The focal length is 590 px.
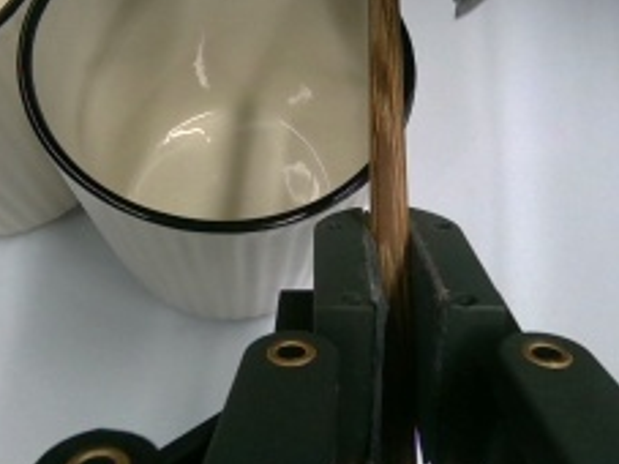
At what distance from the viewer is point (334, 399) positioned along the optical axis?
0.06 m

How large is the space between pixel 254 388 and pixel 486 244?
0.592 ft

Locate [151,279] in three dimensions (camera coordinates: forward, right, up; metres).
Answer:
(0.176, -0.046, -0.014)

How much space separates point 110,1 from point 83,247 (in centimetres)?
9.2

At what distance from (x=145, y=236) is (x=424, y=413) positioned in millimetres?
73

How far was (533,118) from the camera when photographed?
252 millimetres

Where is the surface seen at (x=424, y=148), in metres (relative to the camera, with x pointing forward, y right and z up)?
(0.242, 0.047, 0.034)

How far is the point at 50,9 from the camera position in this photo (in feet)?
0.45

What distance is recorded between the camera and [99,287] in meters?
0.21

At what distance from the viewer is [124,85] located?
18.2cm

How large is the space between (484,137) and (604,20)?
96 mm

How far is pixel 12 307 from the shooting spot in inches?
8.03

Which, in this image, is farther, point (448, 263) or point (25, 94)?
point (25, 94)

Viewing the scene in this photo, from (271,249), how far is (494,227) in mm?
129

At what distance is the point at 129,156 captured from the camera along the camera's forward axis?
0.21m

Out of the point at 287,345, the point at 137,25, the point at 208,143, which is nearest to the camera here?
the point at 287,345

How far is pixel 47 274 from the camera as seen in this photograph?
0.21 m

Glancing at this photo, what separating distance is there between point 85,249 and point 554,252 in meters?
0.18

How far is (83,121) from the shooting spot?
16.3cm

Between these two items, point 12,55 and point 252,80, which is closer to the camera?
point 12,55

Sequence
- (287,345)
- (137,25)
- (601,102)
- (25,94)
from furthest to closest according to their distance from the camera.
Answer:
(601,102)
(137,25)
(25,94)
(287,345)

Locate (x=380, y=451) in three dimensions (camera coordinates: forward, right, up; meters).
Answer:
(0.085, 0.010, -0.032)

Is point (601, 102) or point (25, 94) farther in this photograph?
point (601, 102)
